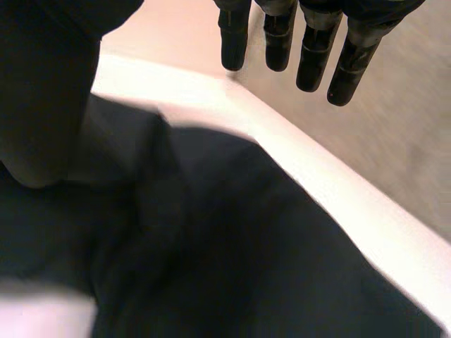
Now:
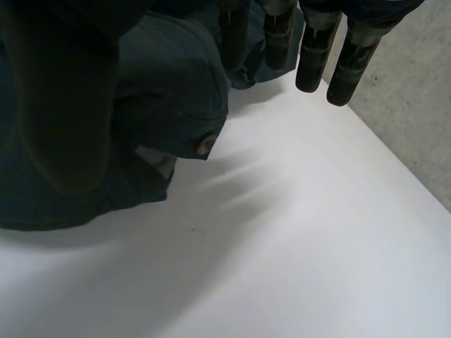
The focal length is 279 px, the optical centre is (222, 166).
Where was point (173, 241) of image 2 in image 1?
out of view
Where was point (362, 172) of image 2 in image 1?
out of view
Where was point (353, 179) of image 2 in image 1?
out of view
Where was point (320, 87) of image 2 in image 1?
[429, 240]
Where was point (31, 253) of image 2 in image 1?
out of view
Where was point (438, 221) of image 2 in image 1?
out of view
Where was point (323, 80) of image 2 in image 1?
[426, 228]
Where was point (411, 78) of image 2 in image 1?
out of view
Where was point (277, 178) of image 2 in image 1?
out of view
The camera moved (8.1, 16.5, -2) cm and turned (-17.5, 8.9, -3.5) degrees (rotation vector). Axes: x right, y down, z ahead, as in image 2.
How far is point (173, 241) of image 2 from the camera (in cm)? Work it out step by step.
Match in image 1: out of view, so can't triangulate
Estimated depth ≈ 32.8 cm
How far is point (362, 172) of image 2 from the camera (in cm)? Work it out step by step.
Match in image 1: out of view, so can't triangulate
Estimated depth ≈ 52.8 cm
